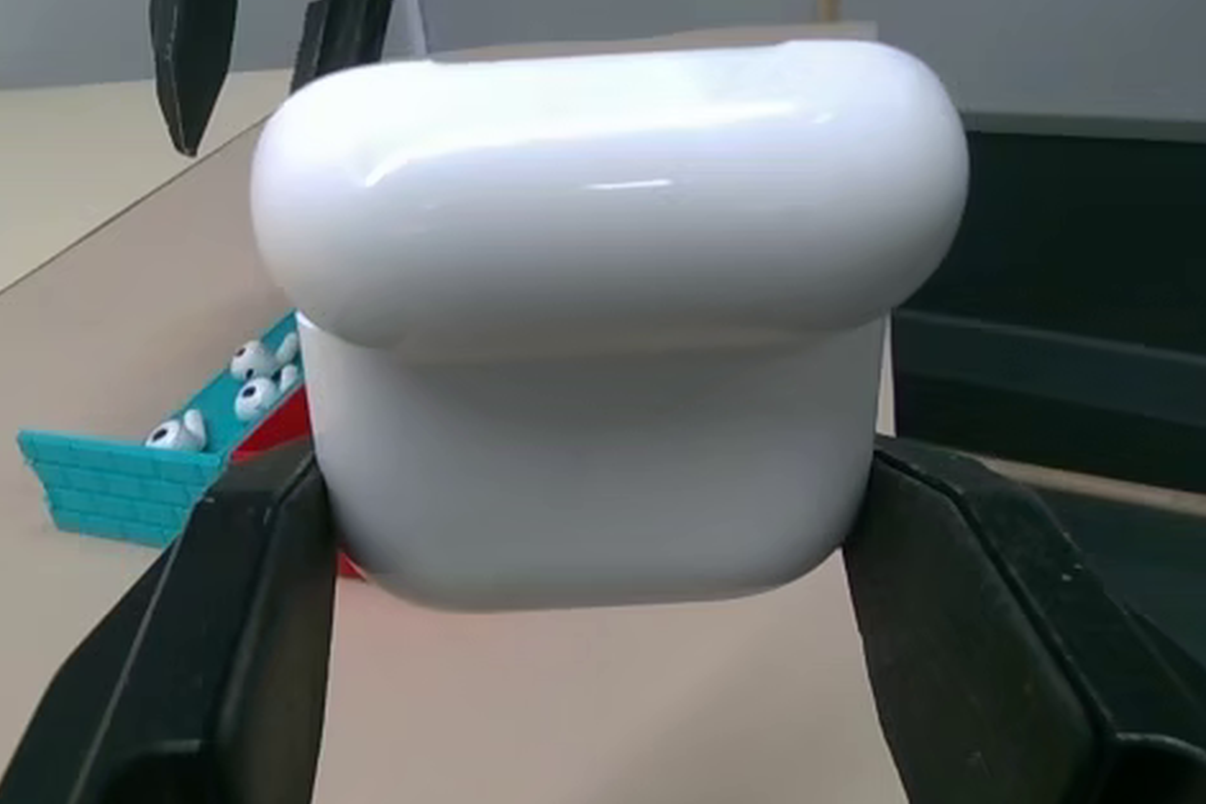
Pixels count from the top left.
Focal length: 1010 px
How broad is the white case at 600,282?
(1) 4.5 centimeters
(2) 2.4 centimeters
1

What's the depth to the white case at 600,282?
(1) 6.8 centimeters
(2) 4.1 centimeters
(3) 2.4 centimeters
1

